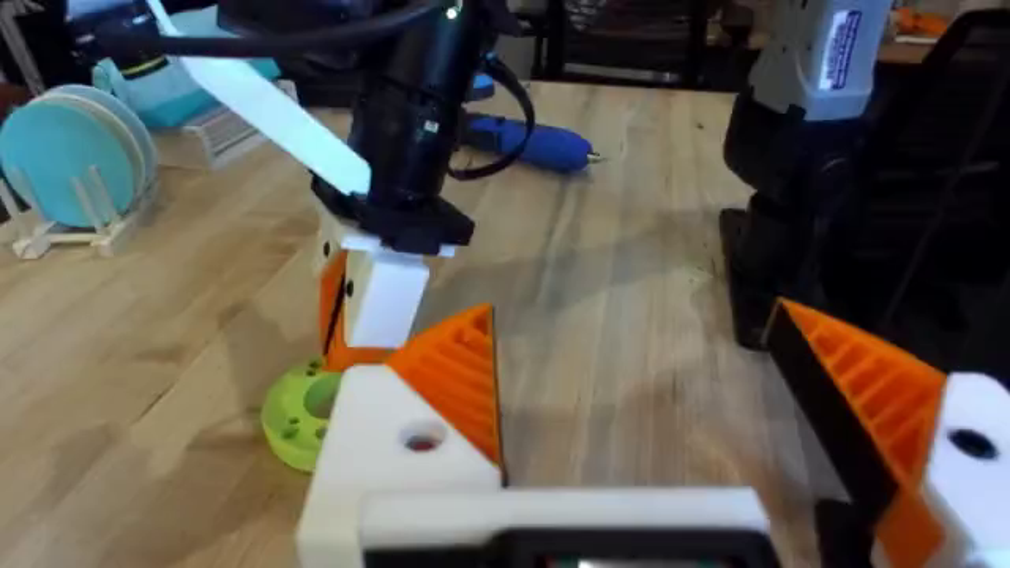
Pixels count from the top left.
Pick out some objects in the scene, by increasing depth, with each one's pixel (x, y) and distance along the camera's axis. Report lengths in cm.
1. light blue plate: [49, 144]; 51.2 cm
2. white dish rack: [33, 234]; 52.7 cm
3. light blue plate: [134, 125]; 53.9 cm
4. blue screwdriver: [561, 150]; 63.2 cm
5. black chair: [619, 41]; 182.3 cm

